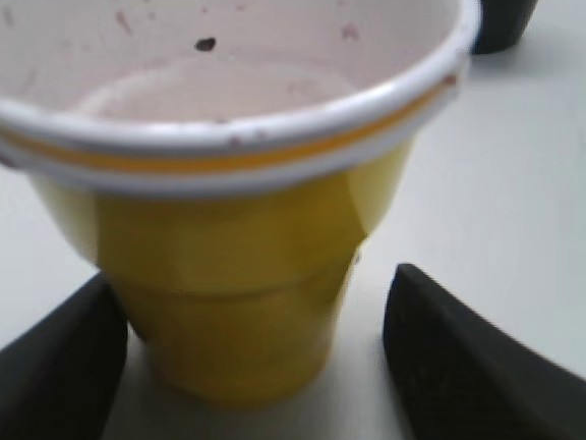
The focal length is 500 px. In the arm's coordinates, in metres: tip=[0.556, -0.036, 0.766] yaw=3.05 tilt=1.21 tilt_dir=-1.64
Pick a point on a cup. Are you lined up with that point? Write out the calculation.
Cup: at (231, 235)
Where the gripper would land if lowered vertically: (260, 336)
Error right in the picture: about -0.001 m
Error up in the picture: about -0.022 m, ignoring height (the point only appears above the landing spot because of the viewpoint)
Picture right, in the arm's axes = (cos(yaw), sin(yaw)) = (cos(3.05), sin(3.05)) = (-0.996, 0.091)
Picture up, in the arm's axes = (-sin(yaw), cos(yaw)) = (-0.091, -0.996)
Move = error right * picture right + error up * picture up = -0.001 * (-0.996, 0.091) + (-0.022) * (-0.091, -0.996) = (0.003, 0.022) m
Target = tip + move = (0.556, -0.036) + (0.003, 0.022) = (0.559, -0.014) m
Distance to move = sqrt(0.003^2 + 0.022^2) = 0.022 m
Lined up (within 0.02 m)? 0.022 >= 0.02, so no
